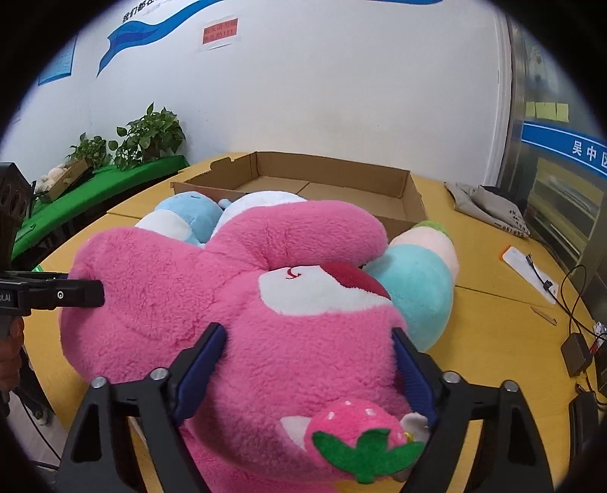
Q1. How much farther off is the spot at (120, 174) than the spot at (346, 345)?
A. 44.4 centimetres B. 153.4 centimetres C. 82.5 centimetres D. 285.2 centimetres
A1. C

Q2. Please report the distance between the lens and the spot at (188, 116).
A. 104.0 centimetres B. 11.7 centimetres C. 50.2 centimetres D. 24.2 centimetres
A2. A

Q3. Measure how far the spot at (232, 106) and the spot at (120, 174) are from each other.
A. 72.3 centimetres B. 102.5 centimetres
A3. A

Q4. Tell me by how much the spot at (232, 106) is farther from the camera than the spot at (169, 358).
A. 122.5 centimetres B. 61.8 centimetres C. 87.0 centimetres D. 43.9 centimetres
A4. C

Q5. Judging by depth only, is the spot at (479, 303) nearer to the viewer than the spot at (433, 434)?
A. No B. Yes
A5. A

